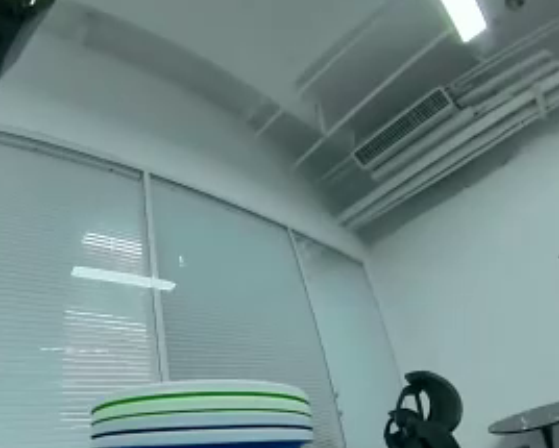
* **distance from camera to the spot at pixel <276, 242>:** 213 cm
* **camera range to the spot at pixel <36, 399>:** 64 cm
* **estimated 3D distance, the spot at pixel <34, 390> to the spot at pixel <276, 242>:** 167 cm
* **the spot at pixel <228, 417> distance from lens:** 6 cm
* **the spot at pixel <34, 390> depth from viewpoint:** 65 cm
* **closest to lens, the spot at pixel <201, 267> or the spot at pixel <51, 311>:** The spot at pixel <51, 311>
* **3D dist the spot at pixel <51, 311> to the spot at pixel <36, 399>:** 31 cm
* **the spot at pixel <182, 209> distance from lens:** 164 cm
